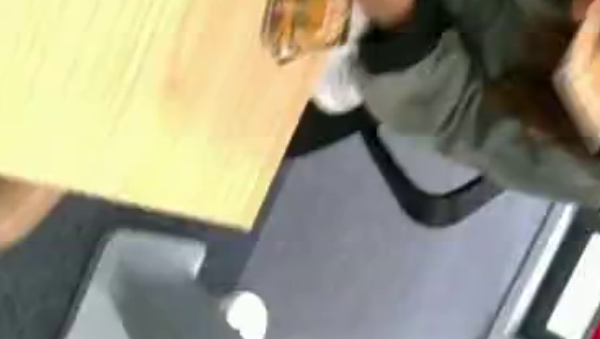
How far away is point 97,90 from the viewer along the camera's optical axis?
1.464 ft

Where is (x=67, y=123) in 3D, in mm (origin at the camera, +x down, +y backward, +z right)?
(-29, -441, -145)

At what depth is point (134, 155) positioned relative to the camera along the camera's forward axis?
0.486 meters

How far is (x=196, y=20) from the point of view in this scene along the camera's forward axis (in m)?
0.478

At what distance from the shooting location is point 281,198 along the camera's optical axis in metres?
1.698

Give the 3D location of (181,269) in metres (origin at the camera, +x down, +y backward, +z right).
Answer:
(0.210, -1.466, -0.247)

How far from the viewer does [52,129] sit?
0.436 metres

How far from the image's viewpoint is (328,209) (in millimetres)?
1845

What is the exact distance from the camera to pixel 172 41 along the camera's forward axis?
47.1 cm

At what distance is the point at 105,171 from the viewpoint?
0.475m

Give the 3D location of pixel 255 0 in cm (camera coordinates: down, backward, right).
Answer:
(-12.0, -50.7, -3.2)

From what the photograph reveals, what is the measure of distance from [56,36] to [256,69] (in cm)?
16.2

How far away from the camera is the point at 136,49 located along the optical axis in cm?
45.4
